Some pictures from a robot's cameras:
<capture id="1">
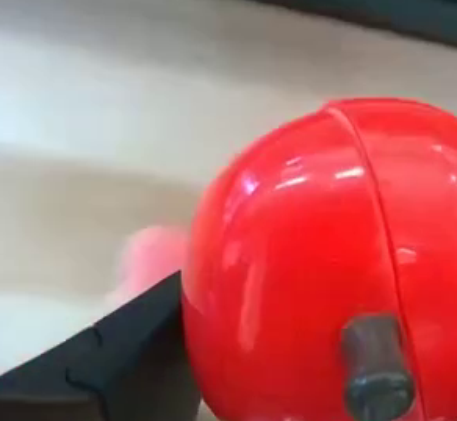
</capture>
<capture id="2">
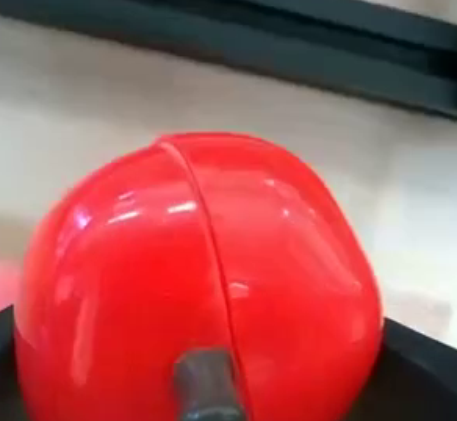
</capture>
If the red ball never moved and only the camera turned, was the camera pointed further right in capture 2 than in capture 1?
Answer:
yes
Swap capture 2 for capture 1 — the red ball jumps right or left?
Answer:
right
